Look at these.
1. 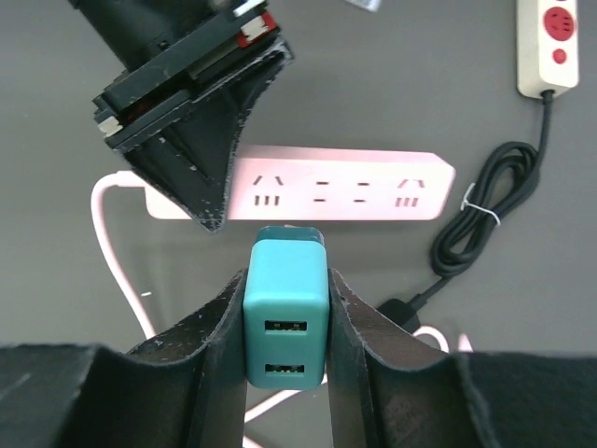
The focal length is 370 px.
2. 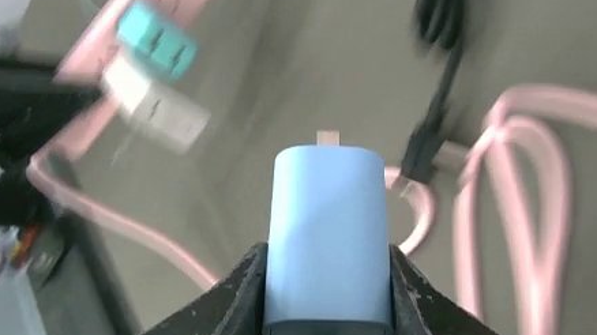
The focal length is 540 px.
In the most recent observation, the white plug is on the left.
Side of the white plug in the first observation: right.
